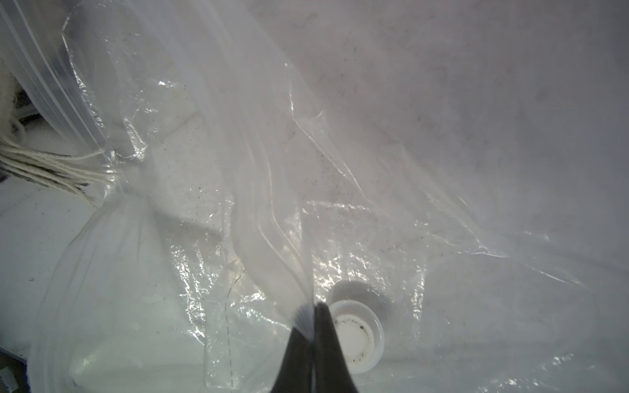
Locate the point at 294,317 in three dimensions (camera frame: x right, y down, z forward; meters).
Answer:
(-0.016, 0.111, 0.213)

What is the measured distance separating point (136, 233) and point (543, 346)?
386mm

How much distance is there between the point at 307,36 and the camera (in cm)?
17.7

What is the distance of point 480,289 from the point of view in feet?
0.574

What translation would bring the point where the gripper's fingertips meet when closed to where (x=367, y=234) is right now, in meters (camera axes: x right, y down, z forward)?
(0.047, -0.019, 0.092)

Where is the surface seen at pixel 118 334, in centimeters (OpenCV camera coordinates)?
(-23.5, 16.0, 26.8)

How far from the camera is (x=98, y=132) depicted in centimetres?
23.2

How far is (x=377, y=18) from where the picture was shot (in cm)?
16.6

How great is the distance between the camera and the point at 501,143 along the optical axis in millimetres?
161

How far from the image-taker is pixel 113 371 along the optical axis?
281 millimetres

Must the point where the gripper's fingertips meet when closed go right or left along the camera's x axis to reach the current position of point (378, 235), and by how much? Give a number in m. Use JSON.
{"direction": "right", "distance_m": 0.056}

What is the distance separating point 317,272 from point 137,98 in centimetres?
23.6

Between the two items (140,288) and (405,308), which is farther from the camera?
(140,288)

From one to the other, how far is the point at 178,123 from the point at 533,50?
0.942 ft

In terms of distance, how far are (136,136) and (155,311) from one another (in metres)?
0.181

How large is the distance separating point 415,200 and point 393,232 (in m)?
0.029

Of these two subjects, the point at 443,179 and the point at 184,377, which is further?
the point at 184,377

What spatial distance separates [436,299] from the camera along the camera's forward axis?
0.600 ft

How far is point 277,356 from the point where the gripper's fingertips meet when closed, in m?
0.173

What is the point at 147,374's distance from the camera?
268 millimetres

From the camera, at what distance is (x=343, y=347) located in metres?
0.203

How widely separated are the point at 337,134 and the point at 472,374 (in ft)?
0.722

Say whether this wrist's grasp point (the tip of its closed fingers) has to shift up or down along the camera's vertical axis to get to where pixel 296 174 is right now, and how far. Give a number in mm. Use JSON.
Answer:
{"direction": "up", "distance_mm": 67}

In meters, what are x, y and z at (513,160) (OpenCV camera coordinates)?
(0.148, -0.023, 0.160)

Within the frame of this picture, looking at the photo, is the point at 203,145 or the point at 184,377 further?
the point at 184,377
